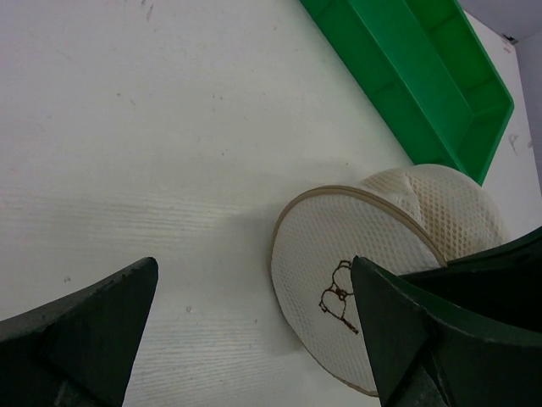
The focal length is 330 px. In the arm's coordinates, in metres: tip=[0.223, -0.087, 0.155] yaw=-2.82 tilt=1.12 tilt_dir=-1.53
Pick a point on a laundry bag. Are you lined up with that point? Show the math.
Laundry bag: pixel (412, 220)
Spot straight below the gripper: (175, 267)
Error right in the picture ≈ 0.113 m
Error up in the picture ≈ 0.028 m
Picture right, in the arm's axes = (cos(yaw), sin(yaw)) = (cos(-2.82), sin(-2.82)) = (-0.949, -0.316)
Picture up, in the arm's axes = (-sin(yaw), cos(yaw)) = (0.316, -0.949)
Move = error right × picture right + error up × picture up = 0.113 × (-0.949, -0.316) + 0.028 × (0.316, -0.949) = (-0.098, -0.062) m
Target = tip + move = (0.223, -0.087) + (-0.098, -0.062) = (0.125, -0.149) m
Distance to move = √((-0.098)² + (-0.062)²) = 0.116 m
Lined up (within 0.02 m)? 0.116 ≥ 0.02, so no
